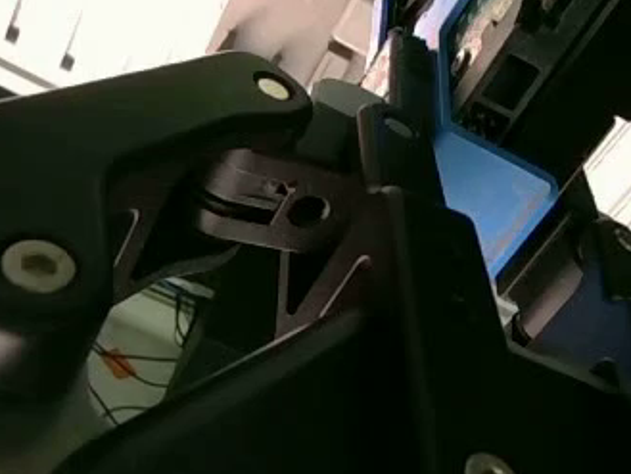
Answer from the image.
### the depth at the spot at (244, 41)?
506 millimeters

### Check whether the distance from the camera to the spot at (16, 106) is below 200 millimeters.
Yes

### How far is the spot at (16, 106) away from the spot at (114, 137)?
11 millimeters

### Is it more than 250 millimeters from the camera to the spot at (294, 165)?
No

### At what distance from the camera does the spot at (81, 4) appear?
520 millimeters

